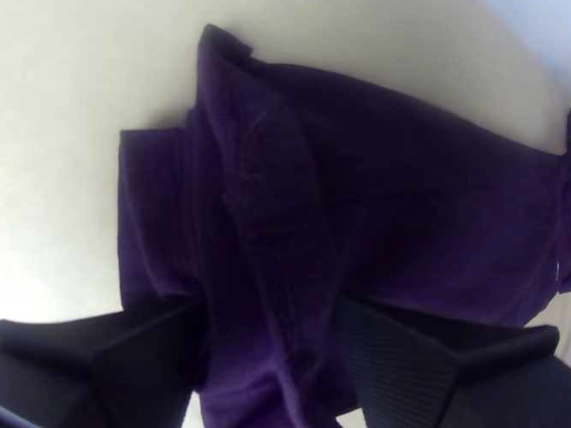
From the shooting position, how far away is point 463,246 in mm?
160

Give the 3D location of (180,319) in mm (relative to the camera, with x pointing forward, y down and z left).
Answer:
(73, 29, 29)

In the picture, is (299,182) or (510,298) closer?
(299,182)

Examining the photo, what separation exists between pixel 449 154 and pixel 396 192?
0.177 ft

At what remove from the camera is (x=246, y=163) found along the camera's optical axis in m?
0.10

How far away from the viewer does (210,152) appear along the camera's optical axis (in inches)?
4.03

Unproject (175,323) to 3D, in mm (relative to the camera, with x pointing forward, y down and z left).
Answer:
(70, 29, 29)

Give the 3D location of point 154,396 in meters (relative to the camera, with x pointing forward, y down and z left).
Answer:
(0.058, 0.045, 0.032)

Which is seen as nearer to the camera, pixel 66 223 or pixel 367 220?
pixel 66 223

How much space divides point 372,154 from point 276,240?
67 millimetres

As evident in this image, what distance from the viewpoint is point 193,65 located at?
0.11 metres

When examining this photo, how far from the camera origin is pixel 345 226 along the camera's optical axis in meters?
0.13

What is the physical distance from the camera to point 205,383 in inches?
3.64

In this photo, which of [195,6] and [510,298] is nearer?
[195,6]

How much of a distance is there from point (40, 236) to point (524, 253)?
0.31 meters

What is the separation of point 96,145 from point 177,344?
0.08m

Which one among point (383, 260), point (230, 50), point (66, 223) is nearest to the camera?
point (66, 223)

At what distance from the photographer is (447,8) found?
197mm

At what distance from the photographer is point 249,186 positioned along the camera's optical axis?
10.4cm

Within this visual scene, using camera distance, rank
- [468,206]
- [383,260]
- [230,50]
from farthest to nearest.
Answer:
[468,206]
[383,260]
[230,50]

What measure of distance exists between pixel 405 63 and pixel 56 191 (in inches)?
8.00

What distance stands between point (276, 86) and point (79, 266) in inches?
4.34

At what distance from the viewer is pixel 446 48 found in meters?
0.19
